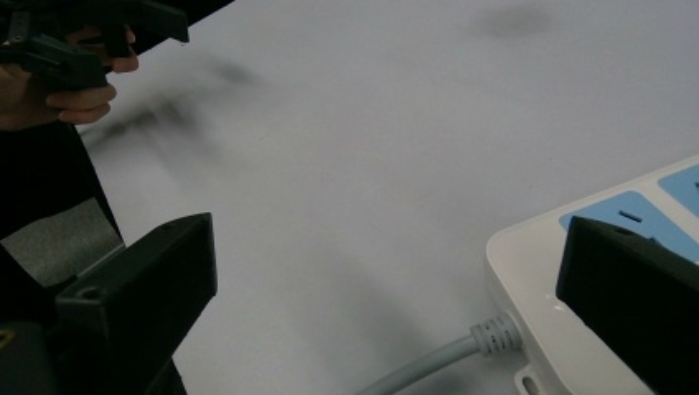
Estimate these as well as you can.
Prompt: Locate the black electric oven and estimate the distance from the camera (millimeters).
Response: Not in this picture.

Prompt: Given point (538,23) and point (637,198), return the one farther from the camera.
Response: Point (538,23).

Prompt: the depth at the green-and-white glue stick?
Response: No green-and-white glue stick in this image.

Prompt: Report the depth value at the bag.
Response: Not in view.

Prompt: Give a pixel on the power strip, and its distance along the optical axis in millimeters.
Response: (528,265), 139 mm

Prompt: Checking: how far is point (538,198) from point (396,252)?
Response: 80 mm.

